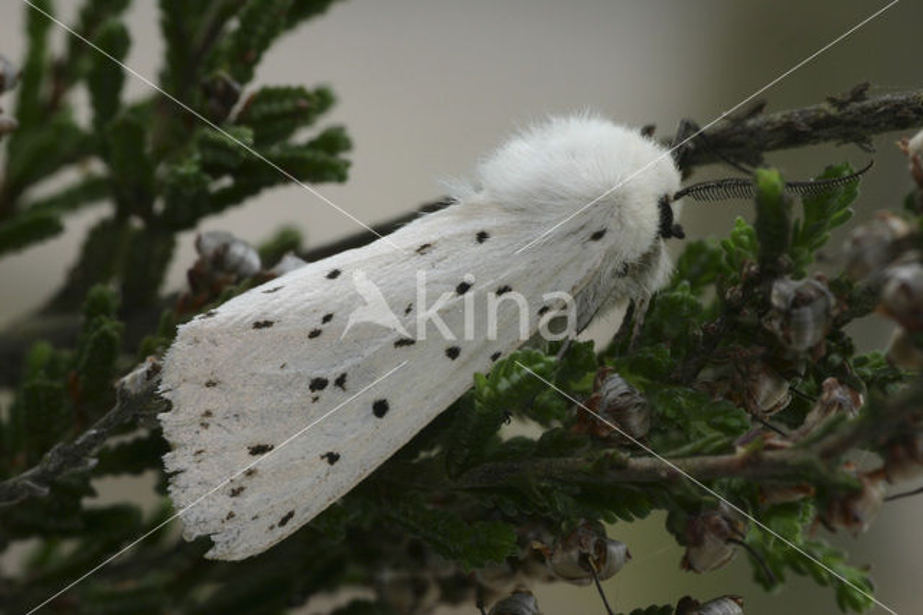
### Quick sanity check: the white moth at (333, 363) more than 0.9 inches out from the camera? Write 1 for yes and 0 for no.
1

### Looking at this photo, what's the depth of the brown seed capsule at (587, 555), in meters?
Its depth is about 0.049 meters.

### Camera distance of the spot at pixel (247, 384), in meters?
I'd say 0.051 meters.

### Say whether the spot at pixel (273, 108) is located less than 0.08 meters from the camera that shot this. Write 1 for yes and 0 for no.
1

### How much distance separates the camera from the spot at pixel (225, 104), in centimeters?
It's 6.1 centimeters away.

